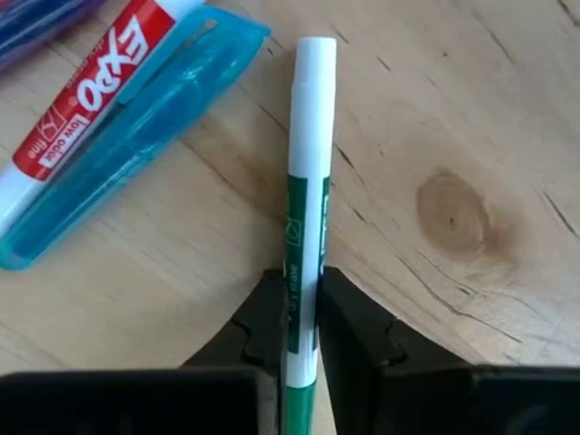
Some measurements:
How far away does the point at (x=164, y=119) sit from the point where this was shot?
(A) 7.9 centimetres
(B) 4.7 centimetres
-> A
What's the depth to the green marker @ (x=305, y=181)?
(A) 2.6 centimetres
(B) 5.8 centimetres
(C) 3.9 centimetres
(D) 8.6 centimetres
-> D
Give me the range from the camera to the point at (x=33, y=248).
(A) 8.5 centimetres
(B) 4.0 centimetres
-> A
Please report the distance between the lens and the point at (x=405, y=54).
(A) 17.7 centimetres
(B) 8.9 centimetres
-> B
